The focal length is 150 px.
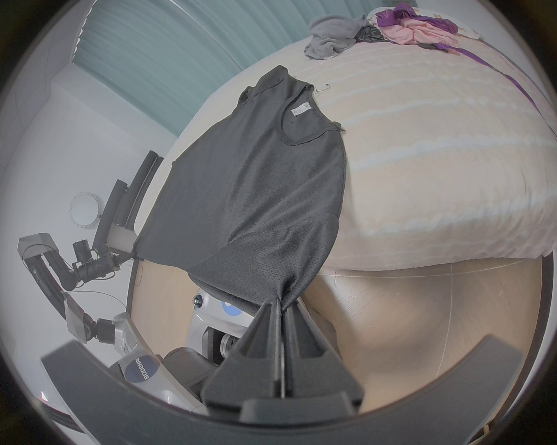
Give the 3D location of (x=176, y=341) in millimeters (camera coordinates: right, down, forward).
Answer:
(-743, 865, 781)

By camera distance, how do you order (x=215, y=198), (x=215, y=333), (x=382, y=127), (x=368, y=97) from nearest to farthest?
(x=382, y=127)
(x=368, y=97)
(x=215, y=198)
(x=215, y=333)

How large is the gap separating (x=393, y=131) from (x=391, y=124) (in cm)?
1.4

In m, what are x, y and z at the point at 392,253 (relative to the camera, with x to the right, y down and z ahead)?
(0.137, 0.037, 0.152)

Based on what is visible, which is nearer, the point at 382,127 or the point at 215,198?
the point at 382,127

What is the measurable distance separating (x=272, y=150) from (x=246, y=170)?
5.0 cm

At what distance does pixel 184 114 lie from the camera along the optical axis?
1709 mm

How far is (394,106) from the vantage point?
13.2cm

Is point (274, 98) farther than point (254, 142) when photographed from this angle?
Yes

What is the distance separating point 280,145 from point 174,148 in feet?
3.202

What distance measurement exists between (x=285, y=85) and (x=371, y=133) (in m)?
0.246

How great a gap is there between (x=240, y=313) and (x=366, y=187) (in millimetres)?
366

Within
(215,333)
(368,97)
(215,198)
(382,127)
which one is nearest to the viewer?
(382,127)

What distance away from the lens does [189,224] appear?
0.941 ft

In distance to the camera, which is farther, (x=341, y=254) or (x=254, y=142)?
(x=254, y=142)

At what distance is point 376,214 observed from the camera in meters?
0.124

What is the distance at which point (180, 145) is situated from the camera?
0.712 metres

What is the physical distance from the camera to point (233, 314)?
33.3 cm

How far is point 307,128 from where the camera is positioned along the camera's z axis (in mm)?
189

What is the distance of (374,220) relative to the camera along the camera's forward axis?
0.418 ft

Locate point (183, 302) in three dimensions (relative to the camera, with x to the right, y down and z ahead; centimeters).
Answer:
(-68.7, 57.9, 89.2)

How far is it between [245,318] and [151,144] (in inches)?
113.50

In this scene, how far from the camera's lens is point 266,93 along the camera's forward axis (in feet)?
0.974
